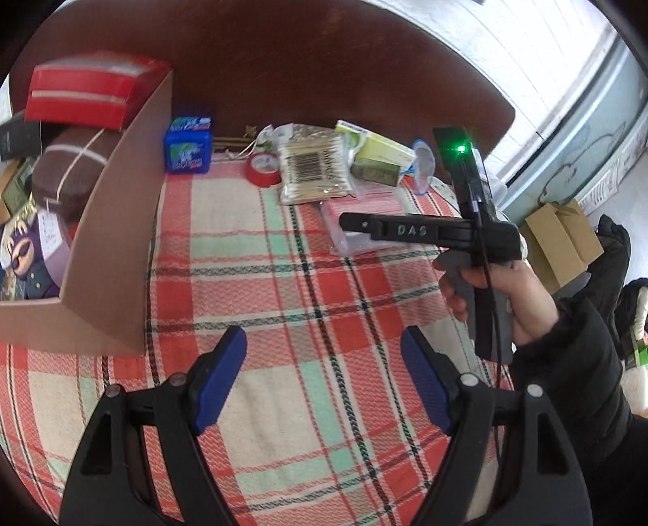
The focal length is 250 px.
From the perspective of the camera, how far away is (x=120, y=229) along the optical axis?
11.7 cm

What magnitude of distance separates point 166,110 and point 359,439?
0.363 metres

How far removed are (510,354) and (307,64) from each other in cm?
35.3

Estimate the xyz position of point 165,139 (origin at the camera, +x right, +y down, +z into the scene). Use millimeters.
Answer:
(-165, -131, 194)

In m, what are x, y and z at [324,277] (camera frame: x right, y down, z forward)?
(0.000, 0.011, 0.244)

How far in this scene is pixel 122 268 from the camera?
121 millimetres

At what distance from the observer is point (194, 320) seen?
0.586 ft

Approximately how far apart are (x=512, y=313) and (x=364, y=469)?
17.8 cm

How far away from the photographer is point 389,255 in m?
0.290

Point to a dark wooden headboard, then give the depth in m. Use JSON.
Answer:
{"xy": [324, 69], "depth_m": 0.217}

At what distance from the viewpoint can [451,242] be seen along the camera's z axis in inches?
6.34

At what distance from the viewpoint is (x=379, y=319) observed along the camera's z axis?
241 mm

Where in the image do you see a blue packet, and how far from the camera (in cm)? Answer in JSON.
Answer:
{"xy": [188, 147], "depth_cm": 20.9}

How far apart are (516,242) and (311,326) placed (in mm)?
179

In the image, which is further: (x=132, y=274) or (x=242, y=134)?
(x=242, y=134)

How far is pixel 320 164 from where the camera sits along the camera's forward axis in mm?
261

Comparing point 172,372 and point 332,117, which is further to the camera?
point 332,117

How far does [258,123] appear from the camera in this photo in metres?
0.262

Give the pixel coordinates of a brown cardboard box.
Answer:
(563,243)

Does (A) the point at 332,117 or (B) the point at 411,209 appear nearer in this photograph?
(A) the point at 332,117
